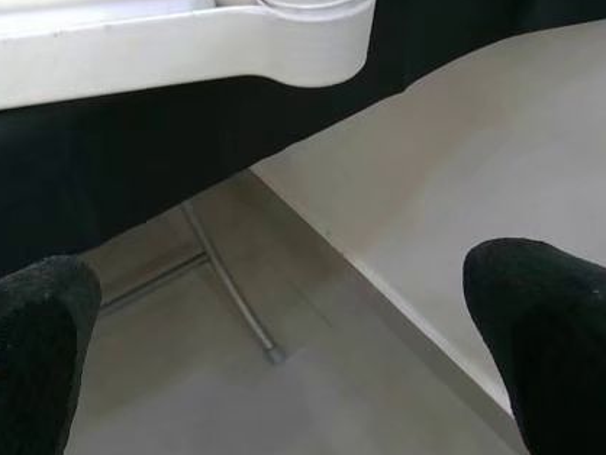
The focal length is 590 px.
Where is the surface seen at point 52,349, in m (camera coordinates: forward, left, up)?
(0.074, 0.033, -0.016)

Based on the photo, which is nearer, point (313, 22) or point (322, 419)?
point (313, 22)

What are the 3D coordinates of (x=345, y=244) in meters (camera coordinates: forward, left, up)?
(1.015, -0.070, -0.029)

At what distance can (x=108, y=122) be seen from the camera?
28.5 centimetres

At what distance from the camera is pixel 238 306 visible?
38.27 inches

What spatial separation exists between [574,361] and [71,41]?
255 millimetres

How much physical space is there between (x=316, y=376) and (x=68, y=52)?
74.3 centimetres

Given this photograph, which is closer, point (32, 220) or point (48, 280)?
point (48, 280)

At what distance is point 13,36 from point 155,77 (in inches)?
2.66

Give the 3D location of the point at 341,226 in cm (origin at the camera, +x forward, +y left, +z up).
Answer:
(100.0, -6.2, 0.1)

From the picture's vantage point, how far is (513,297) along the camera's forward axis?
3.51 inches

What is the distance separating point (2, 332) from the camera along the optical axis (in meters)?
0.068

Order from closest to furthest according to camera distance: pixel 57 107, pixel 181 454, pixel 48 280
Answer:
pixel 48 280
pixel 57 107
pixel 181 454

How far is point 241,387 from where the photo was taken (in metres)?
0.907

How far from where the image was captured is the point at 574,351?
0.076m

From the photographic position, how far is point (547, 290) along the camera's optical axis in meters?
0.083

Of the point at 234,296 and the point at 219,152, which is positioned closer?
the point at 219,152

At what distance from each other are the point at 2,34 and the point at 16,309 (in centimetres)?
23.0

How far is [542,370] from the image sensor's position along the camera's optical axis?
0.266 feet

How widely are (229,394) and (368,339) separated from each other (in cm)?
23.9

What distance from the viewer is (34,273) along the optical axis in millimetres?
83

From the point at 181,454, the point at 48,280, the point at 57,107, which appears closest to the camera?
the point at 48,280
